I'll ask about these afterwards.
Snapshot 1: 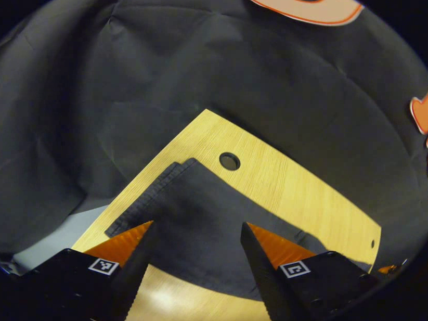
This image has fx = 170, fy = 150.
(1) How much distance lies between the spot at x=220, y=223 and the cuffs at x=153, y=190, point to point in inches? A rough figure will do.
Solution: 5 inches
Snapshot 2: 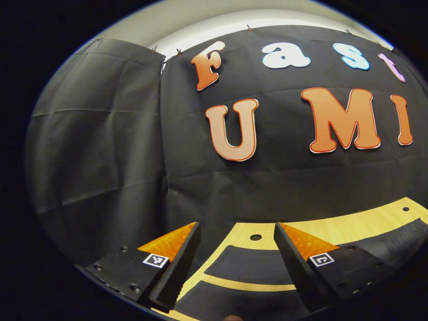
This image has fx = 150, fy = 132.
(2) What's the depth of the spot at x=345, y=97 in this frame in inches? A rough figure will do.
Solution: 14 inches
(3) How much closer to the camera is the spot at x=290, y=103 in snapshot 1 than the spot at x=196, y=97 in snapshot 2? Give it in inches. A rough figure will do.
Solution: 16 inches
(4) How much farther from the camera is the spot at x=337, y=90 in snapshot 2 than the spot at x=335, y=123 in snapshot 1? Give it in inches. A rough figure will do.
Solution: 3 inches
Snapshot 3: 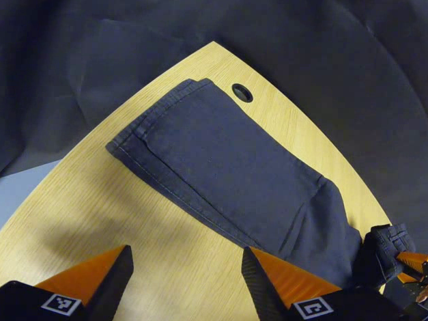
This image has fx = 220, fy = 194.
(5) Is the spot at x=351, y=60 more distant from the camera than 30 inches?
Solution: no
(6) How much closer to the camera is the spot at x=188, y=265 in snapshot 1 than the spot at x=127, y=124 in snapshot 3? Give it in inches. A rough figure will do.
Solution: 2 inches
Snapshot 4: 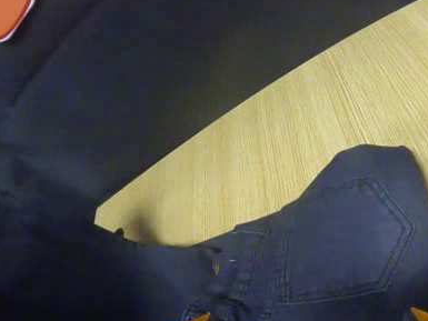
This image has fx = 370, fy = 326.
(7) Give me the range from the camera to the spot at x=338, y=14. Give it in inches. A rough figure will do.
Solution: 17 inches
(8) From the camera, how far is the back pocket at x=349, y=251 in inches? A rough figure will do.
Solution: 10 inches
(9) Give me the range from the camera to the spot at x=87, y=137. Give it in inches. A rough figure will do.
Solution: 25 inches
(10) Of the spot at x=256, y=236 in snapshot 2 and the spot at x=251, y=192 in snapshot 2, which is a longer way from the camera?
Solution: the spot at x=251, y=192 in snapshot 2
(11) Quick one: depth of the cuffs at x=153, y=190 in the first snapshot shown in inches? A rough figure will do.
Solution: 11 inches
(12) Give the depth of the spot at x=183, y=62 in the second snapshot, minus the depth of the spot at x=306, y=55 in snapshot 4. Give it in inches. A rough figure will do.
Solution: 10 inches
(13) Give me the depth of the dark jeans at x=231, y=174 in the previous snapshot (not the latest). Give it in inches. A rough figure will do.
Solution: 13 inches
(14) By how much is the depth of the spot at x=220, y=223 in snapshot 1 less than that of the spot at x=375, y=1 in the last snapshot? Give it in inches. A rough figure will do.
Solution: 6 inches
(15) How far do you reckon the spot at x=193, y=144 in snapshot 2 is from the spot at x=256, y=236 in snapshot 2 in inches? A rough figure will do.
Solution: 23 inches
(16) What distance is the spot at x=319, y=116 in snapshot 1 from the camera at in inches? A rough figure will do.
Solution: 13 inches
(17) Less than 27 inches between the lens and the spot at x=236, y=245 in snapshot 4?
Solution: yes
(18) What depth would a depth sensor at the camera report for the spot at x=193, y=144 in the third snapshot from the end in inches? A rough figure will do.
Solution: 29 inches
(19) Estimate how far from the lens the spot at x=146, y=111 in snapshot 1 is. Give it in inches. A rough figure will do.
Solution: 19 inches
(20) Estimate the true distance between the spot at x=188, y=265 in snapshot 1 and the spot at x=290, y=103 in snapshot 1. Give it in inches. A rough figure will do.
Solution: 17 inches
